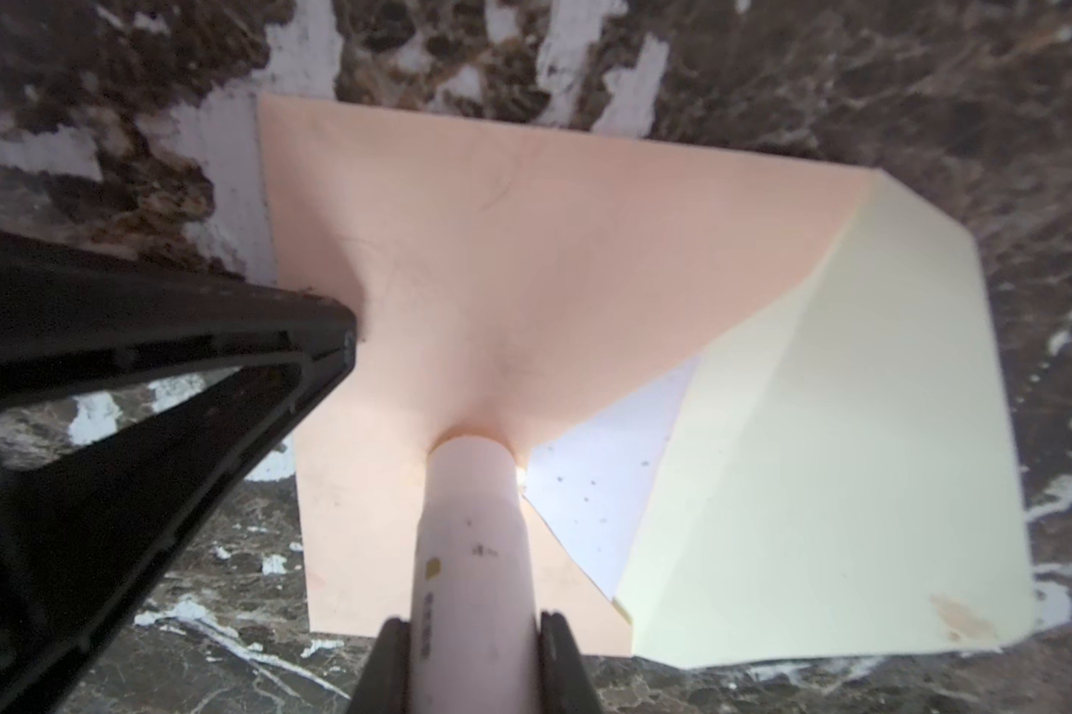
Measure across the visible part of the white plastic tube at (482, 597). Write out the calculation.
True span ≈ 2.2 cm
Edge pixels: (413, 597), (534, 597)
Apparent span = 534 - 413 = 121 px
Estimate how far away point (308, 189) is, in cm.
9.8
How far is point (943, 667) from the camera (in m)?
0.17
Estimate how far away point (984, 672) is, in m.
0.17
